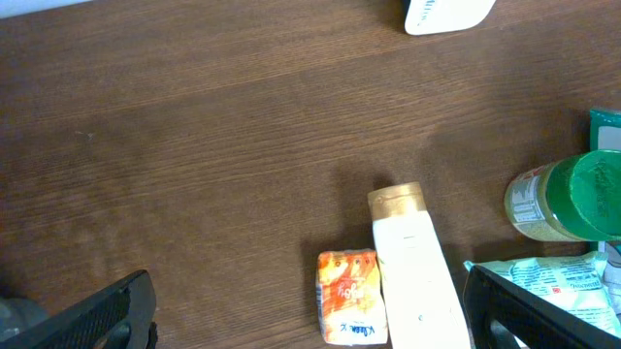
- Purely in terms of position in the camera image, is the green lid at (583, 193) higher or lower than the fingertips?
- The green lid at (583, 193) is higher in the camera image.
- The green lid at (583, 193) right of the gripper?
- Yes
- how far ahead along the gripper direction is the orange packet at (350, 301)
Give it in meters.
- About 0.119m.
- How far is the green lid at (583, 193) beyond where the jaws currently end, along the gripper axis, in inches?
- Still 5.0in.
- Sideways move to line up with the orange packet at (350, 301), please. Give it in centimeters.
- From here, 3.3cm right.
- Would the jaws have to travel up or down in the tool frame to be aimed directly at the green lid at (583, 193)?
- Move the gripper down.
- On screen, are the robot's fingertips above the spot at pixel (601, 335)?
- Yes.
